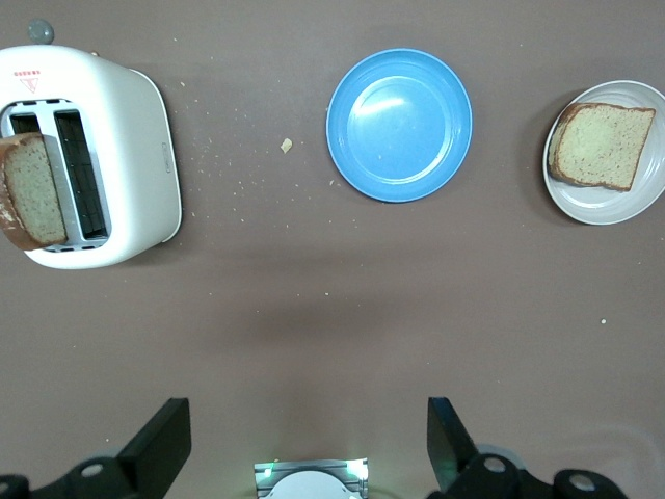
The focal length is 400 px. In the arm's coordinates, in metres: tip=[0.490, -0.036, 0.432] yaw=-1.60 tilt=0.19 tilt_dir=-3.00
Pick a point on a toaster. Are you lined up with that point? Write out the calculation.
Toaster: pixel (98, 111)
Spot straight below the gripper: (318, 215)
Offset right in the image ~ -0.212 m
Offset up in the image ~ 0.137 m
Image right, in the arm's axes = (cos(yaw), sin(yaw)) = (cos(-1.60), sin(-1.60)) = (-0.029, -1.000)
Image up, in the arm's axes = (-sin(yaw), cos(yaw)) = (1.000, -0.029)
Move = offset right * image right + offset up * image up = -0.212 * (-0.029, -1.000) + 0.137 * (1.000, -0.029) = (0.143, 0.208) m
New position = tip + move = (0.490, -0.036) + (0.143, 0.208) = (0.633, 0.172) m
Length of the move = sqrt(0.143**2 + 0.208**2) = 0.252 m
Lined up (within 0.02 m)? 0.252 >= 0.02, so no
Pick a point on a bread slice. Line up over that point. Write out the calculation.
Bread slice: pixel (31, 215)
Spot straight below the gripper: (318, 215)
Offset right in the image ~ -0.262 m
Offset up in the image ~ 0.043 m
Image right, in the arm's axes = (cos(yaw), sin(yaw)) = (cos(-1.60), sin(-1.60)) = (-0.029, -1.000)
Image up, in the arm's axes = (-sin(yaw), cos(yaw)) = (1.000, -0.029)
Move = offset right * image right + offset up * image up = -0.262 * (-0.029, -1.000) + 0.043 * (1.000, -0.029) = (0.051, 0.261) m
New position = tip + move = (0.490, -0.036) + (0.051, 0.261) = (0.541, 0.225) m
Length of the move = sqrt(0.051**2 + 0.261**2) = 0.266 m
Lined up before the move (within 0.02 m)? 0.266 >= 0.02, so no
